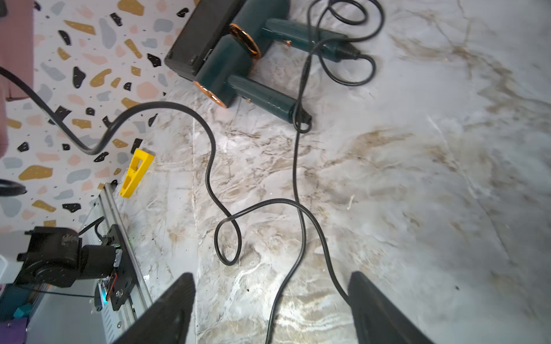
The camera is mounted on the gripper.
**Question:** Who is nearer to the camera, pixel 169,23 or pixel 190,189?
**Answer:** pixel 190,189

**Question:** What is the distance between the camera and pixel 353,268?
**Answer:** about 204 millimeters

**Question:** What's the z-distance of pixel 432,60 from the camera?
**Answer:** about 229 millimeters

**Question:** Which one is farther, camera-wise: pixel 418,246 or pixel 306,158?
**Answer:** pixel 306,158

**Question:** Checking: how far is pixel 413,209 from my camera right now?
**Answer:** about 194 millimeters

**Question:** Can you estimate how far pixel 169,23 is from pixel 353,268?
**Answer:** about 781 millimeters

